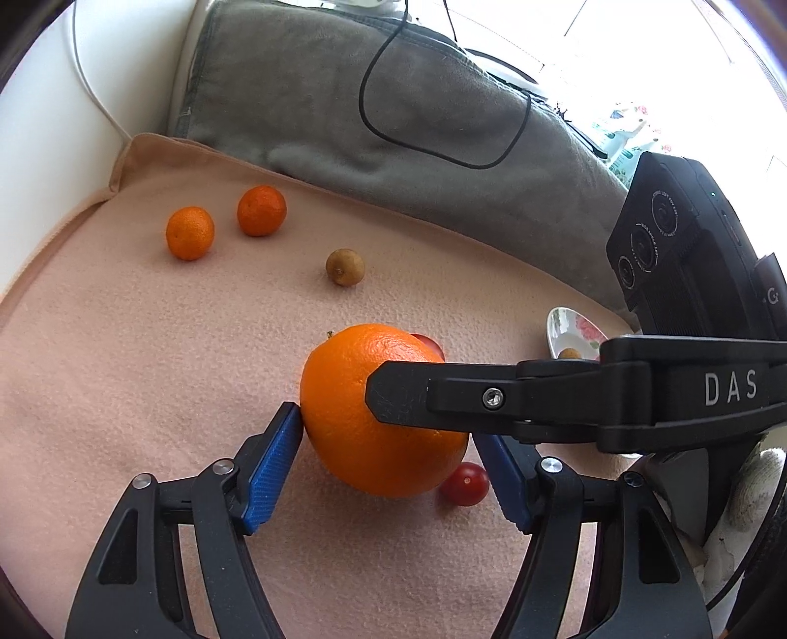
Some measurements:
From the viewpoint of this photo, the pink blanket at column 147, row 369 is 11.8 cm away.
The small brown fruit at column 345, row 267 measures 2.8 cm across.
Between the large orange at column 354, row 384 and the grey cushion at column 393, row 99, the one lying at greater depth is the grey cushion.
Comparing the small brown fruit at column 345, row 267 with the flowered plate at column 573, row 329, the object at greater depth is the flowered plate.
